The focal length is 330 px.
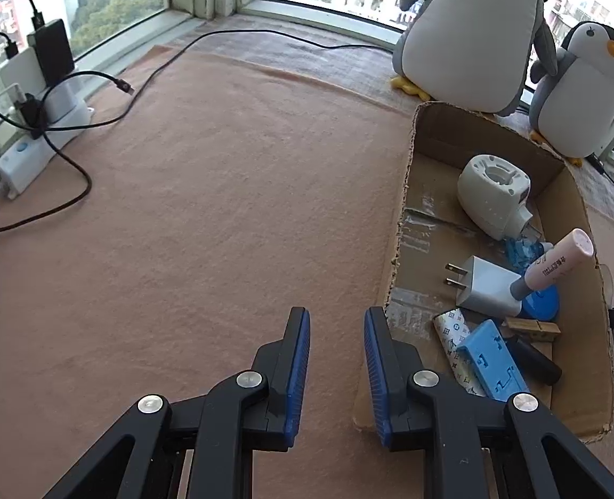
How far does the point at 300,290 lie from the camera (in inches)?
8.62

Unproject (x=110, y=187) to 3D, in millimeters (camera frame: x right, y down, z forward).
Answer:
(-173, -51, 246)

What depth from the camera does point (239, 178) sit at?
0.863 feet

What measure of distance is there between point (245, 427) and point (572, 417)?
225mm

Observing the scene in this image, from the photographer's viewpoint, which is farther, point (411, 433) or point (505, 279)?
point (505, 279)

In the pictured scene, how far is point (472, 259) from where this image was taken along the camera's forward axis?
0.216 m

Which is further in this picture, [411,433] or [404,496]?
[404,496]

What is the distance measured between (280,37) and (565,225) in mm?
451

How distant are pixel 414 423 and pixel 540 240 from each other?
0.911ft

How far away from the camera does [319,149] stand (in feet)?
0.953

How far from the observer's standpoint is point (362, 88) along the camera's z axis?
361mm

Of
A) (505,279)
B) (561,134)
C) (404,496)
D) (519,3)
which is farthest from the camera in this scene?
(561,134)

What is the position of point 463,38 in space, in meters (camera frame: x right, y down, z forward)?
(0.175, -0.242, 0.286)

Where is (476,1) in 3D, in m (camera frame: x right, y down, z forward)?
(0.182, -0.275, 0.250)

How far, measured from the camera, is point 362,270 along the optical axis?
23.1 cm

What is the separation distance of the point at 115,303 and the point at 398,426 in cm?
20.2

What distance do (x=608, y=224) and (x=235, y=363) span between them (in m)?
0.463

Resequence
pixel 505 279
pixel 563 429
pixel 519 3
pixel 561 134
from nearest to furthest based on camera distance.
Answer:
pixel 563 429, pixel 505 279, pixel 519 3, pixel 561 134

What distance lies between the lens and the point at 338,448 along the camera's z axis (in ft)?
0.553

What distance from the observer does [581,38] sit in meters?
0.235

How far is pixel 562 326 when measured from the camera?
0.655 ft

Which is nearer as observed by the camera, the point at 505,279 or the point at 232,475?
the point at 232,475

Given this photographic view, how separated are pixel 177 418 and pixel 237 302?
0.139 metres
